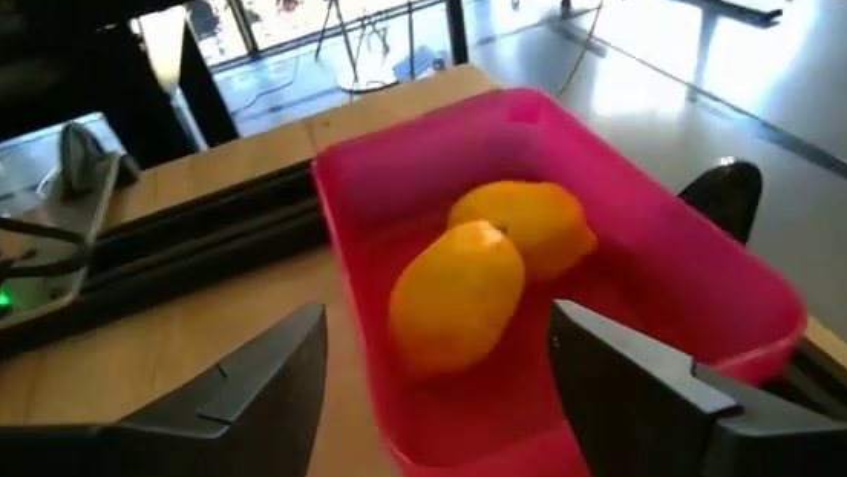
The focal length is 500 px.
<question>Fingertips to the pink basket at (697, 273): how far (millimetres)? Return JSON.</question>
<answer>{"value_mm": 116}</answer>
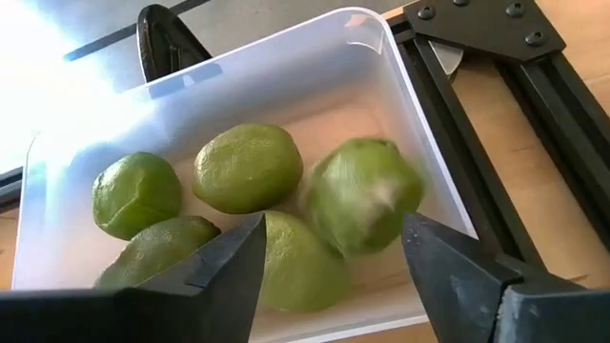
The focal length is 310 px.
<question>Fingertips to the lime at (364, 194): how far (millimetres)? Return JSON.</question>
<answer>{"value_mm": 21}</answer>
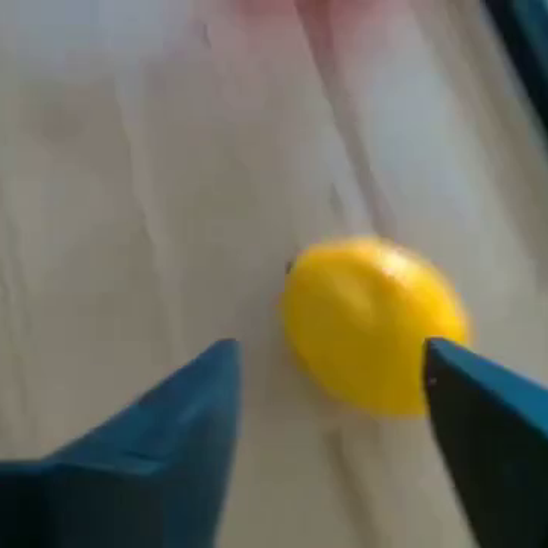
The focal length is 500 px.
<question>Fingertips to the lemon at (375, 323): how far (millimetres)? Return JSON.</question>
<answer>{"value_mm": 47}</answer>
